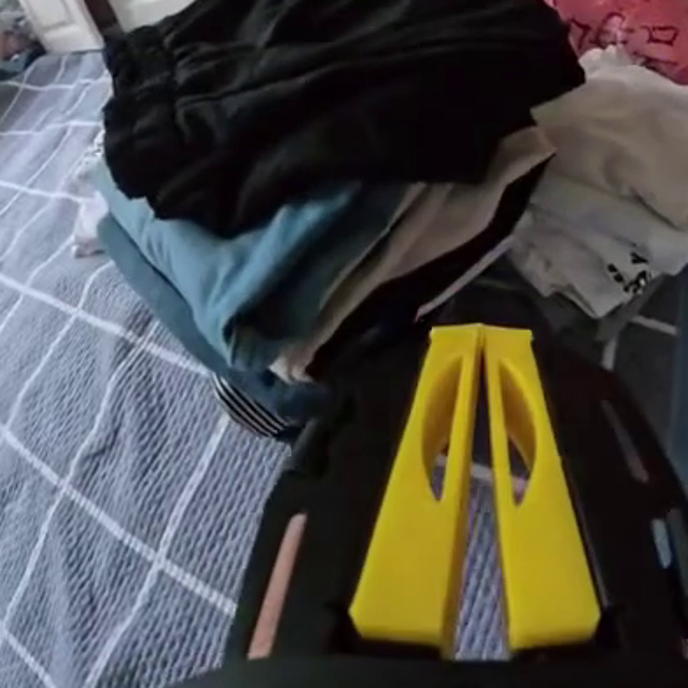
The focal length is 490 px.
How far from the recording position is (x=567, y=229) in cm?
37.9

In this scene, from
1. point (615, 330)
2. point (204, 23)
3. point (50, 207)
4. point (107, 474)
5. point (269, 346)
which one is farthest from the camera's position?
point (50, 207)

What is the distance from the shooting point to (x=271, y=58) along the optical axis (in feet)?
0.850

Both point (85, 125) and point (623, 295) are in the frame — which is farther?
point (85, 125)

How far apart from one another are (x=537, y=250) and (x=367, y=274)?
0.654ft

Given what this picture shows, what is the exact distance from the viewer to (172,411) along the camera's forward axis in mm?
508

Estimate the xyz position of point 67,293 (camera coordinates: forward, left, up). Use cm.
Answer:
(66.7, 40.1, 6.6)

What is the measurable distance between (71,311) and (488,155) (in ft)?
1.952

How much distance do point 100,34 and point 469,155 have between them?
4.370 feet

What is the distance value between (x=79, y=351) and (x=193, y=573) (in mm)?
329

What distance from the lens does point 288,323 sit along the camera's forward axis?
25.7 centimetres

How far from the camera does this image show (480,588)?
32.8 centimetres

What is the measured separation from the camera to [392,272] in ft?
0.995

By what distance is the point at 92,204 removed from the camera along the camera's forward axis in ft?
2.348

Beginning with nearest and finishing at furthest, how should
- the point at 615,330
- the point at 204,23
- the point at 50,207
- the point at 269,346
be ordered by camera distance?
the point at 269,346 → the point at 204,23 → the point at 615,330 → the point at 50,207

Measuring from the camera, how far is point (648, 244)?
0.333m

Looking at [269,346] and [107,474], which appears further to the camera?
[107,474]

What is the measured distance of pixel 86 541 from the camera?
0.464m

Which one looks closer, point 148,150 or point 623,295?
point 148,150

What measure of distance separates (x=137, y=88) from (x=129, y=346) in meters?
0.339

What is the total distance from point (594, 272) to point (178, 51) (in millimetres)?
375

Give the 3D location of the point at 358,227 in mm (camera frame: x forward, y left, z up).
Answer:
(255, -6, 61)

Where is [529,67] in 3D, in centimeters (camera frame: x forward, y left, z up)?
(25.3, -10.3, 16.8)
